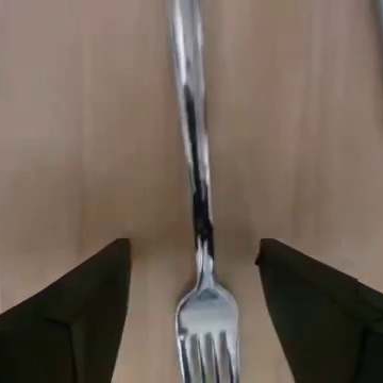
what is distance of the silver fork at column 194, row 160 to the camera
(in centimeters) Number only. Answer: 10.8
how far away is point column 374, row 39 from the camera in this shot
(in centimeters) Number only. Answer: 10.7
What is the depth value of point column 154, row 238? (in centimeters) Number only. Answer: 11.2
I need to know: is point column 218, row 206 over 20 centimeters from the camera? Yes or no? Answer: no
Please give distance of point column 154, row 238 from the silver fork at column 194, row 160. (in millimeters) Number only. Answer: 29
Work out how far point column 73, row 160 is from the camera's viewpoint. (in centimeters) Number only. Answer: 10.4
